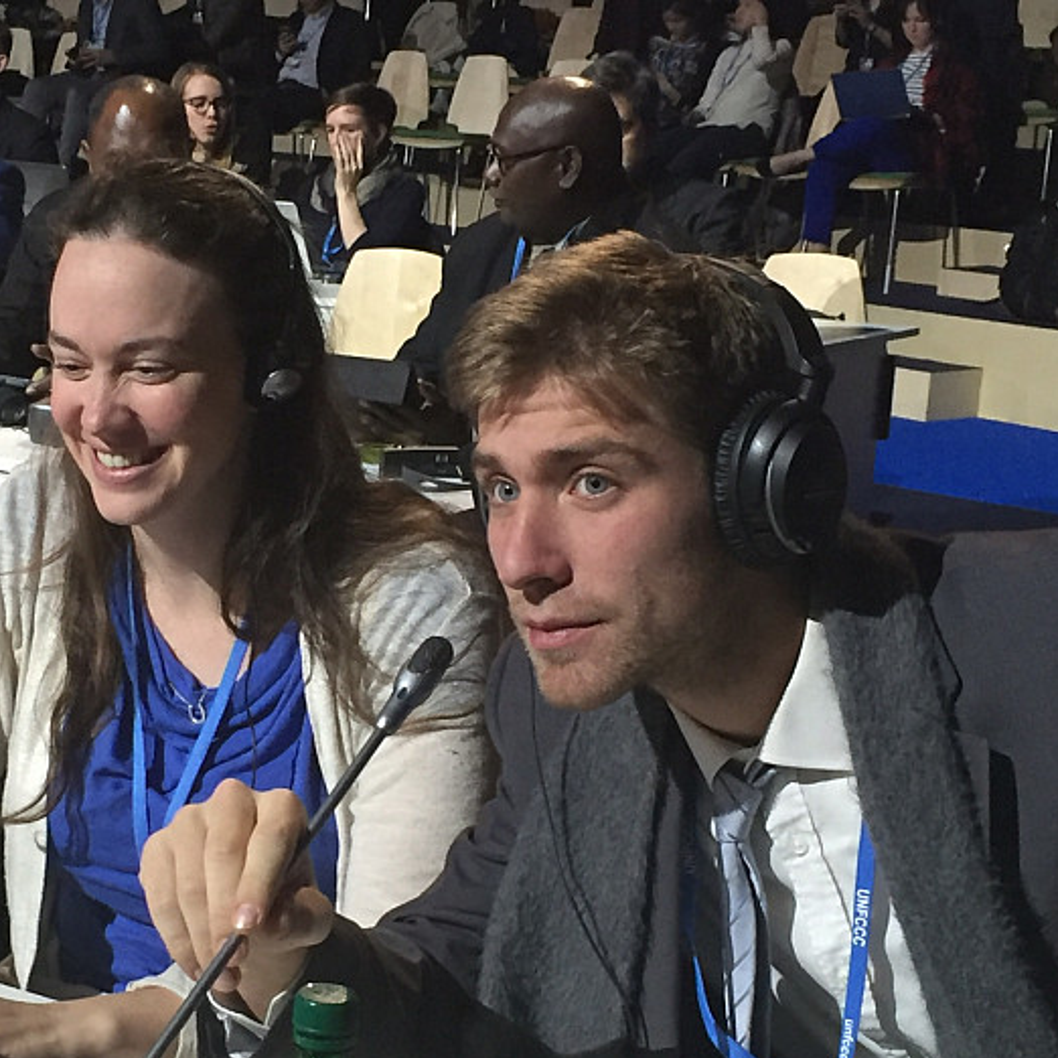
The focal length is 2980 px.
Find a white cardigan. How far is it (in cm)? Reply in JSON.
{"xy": [11, 706], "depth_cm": 217.2}
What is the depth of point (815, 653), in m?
1.77
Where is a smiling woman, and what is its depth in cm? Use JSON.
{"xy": [146, 649], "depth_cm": 216.7}
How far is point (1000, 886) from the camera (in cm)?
168.8
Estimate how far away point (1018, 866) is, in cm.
170.6
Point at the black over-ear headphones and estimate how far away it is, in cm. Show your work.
Position in the image: (781, 446)
Opposite edges: (777, 564), (785, 292)
Span in pixels = √((785 − 777)² + (564 − 292)²) = 272 px
Actual span ≈ 15.6 cm
Distance = focal length × actual span / span in pixels = 2980 × 15.6 / 272 = 170.9 cm
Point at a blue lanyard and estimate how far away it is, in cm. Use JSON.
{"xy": [846, 1036], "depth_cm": 174.1}
